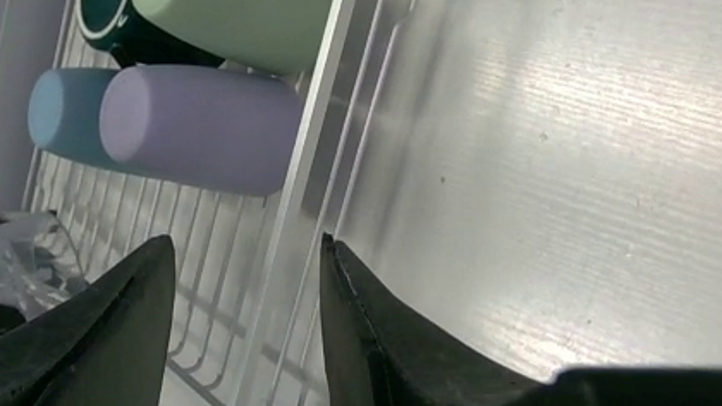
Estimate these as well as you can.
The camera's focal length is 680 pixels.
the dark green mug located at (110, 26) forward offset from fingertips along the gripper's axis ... 0.259 meters
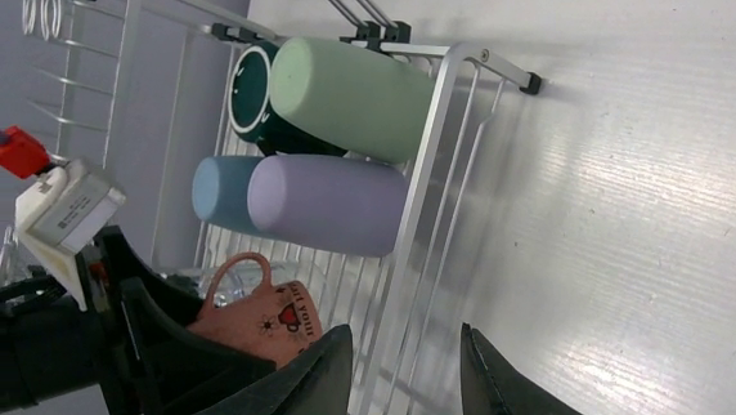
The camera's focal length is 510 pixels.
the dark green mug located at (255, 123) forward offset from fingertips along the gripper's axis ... 0.263 meters
